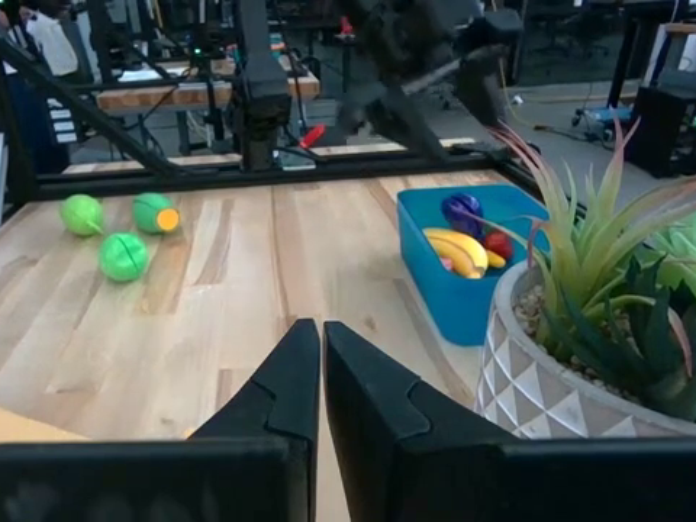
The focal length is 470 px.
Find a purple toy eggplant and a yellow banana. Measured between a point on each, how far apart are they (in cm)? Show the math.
Purple toy eggplant: at (460, 208), depth ~ 48.6 cm
Yellow banana: at (457, 247), depth ~ 45.5 cm
Gap across the image ~ 4.3 cm
Depth gap = 48.6 - 45.5 = 3.1 cm
Distance = sqrt(gap across the image**2 + depth gap**2) = sqrt(4.3**2 + 3.1**2) = 5.3 cm
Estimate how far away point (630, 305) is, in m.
0.167
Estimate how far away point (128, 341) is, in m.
0.403
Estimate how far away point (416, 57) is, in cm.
41.4
